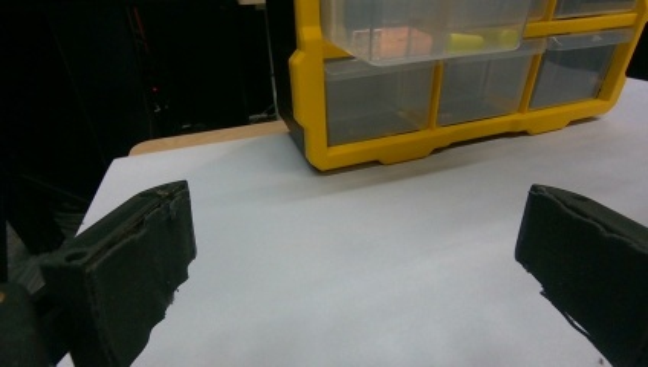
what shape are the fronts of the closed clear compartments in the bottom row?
They're roughly rectangular.
Give me the range from the camera to point (473, 204). Report lengths in inches. A rough figure will do. Reply in plain English.
In this image, the depth of point (473, 204) is roughly 11 in.
which one closer to camera, the pulled-out drawer at (428, 29) or the organizer at (314, 92)? Reply in plain English.
Of the pulled-out drawer at (428, 29) and the organizer at (314, 92), nearest the camera position is the pulled-out drawer.
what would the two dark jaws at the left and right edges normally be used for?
They're for gripping and picking up objects.
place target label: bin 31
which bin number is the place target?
The place target is bin 31.
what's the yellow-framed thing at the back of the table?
a small-parts drawer cabinet
